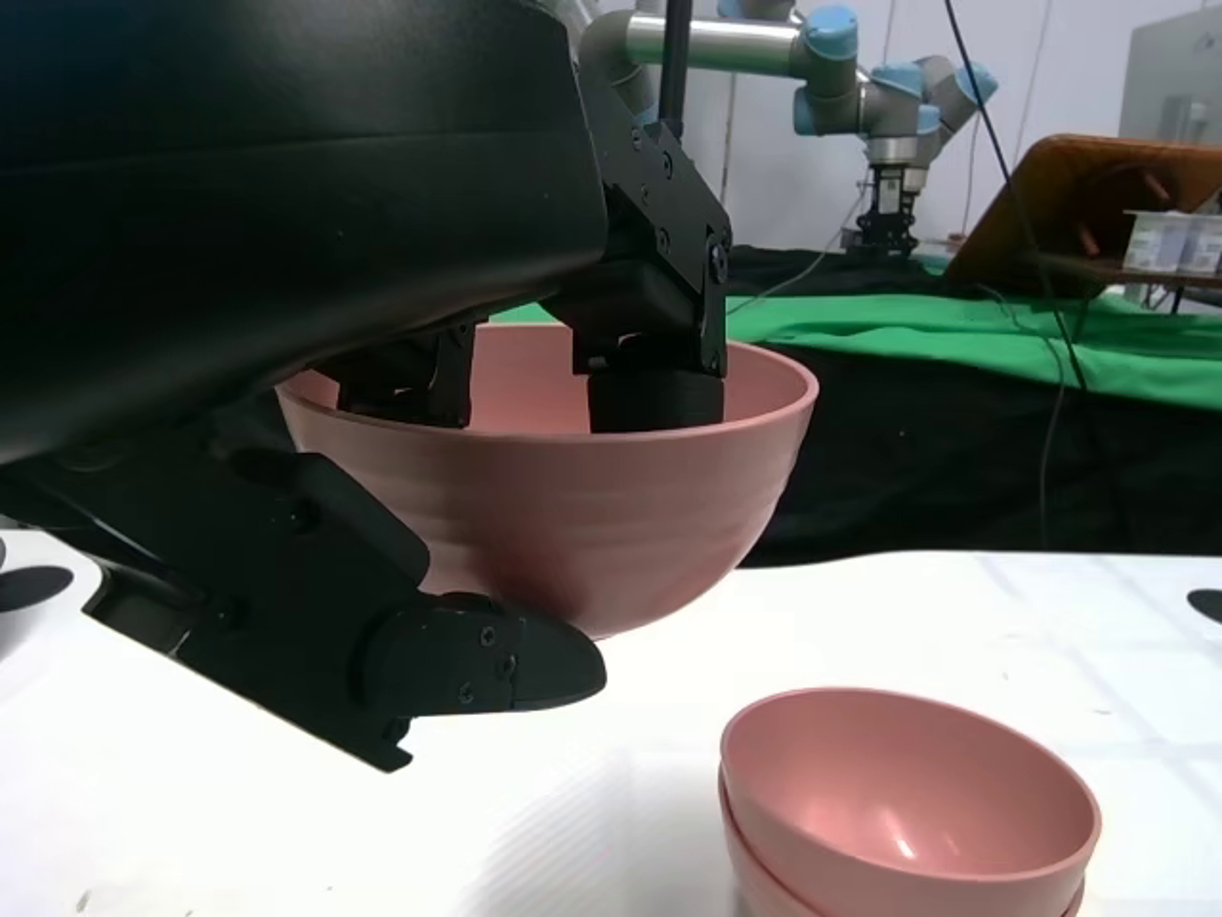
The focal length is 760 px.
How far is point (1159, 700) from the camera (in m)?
0.41
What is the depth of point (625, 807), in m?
0.33
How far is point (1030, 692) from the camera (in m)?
0.41
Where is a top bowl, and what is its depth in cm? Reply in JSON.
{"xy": [884, 803], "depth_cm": 29.3}
